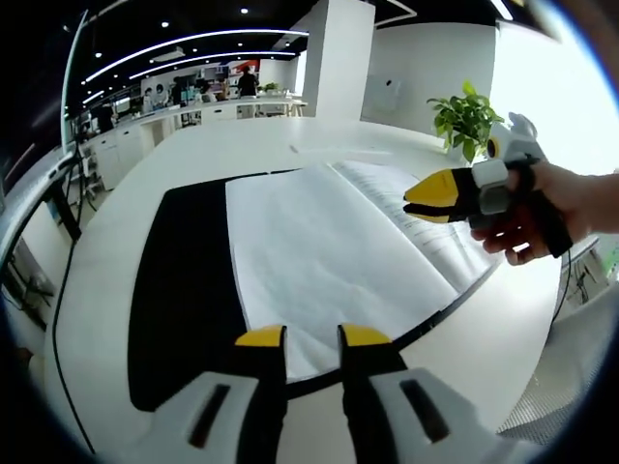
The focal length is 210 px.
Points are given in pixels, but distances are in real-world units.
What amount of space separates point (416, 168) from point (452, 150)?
0.43m

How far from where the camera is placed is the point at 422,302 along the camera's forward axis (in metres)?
0.15

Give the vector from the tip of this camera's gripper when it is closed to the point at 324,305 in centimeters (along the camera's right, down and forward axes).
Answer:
(0.6, -0.1, 3.7)

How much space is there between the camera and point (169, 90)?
3363mm

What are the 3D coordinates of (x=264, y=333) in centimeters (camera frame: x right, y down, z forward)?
(-2.5, 5.2, 9.4)

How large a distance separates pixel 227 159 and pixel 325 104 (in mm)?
2605

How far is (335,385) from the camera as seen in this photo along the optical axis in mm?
107

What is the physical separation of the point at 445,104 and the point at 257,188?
0.88 metres

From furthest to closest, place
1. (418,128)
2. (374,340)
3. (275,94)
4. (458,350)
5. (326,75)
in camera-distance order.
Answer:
1. (275,94)
2. (418,128)
3. (326,75)
4. (458,350)
5. (374,340)

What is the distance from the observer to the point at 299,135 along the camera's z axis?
0.58m

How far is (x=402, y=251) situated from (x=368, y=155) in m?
0.36

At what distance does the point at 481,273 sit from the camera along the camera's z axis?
179mm

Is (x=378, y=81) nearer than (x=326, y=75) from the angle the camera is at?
No

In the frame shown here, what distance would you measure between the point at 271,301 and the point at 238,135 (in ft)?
1.88

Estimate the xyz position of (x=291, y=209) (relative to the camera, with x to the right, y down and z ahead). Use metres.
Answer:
(-0.026, -0.028, 0.251)

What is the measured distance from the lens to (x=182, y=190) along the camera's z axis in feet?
0.92

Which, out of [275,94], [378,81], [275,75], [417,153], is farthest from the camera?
[275,75]

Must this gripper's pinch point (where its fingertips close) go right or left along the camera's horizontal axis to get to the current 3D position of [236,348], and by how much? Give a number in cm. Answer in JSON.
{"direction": "left", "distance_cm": 3.6}

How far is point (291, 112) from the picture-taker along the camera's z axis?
305.1cm

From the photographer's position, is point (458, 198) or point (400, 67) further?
point (400, 67)

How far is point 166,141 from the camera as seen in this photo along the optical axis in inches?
22.22

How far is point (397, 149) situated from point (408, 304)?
59.2 centimetres

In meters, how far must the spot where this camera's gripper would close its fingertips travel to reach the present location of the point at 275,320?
0.04

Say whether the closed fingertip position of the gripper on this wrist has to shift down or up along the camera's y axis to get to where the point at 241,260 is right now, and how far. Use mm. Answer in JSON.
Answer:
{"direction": "up", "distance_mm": 32}

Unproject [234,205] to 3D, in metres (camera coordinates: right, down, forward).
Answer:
(-0.102, -0.035, 0.253)

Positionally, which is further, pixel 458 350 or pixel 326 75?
pixel 326 75

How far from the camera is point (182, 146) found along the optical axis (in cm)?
49.0
